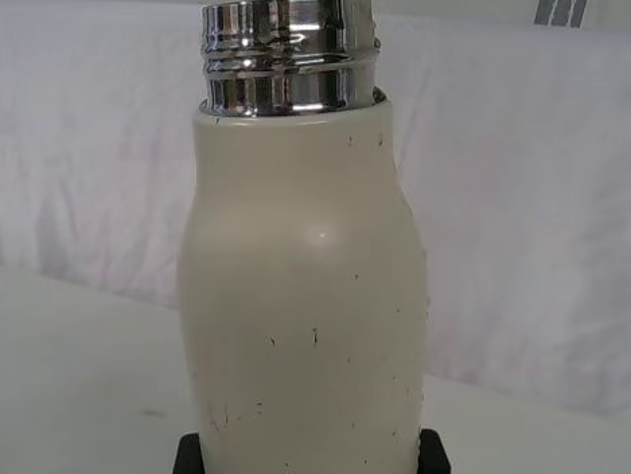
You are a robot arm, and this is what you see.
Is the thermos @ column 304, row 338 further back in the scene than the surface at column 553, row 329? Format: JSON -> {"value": false}
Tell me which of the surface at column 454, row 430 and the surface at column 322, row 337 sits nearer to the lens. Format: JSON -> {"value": "surface at column 322, row 337"}
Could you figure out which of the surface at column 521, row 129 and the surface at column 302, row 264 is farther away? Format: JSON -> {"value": "surface at column 521, row 129"}
